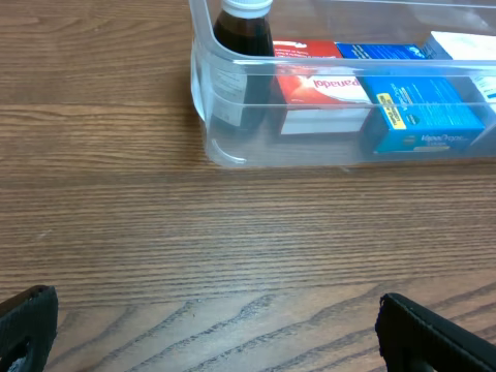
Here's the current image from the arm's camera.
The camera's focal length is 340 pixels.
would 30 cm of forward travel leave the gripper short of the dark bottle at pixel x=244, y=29 No
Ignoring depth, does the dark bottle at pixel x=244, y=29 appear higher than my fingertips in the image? Yes
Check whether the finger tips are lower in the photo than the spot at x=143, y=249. Yes
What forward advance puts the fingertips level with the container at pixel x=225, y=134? 13.8 cm
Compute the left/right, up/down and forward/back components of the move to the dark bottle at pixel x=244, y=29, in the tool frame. Right 1.7 cm, up 6.9 cm and forward 14.9 cm
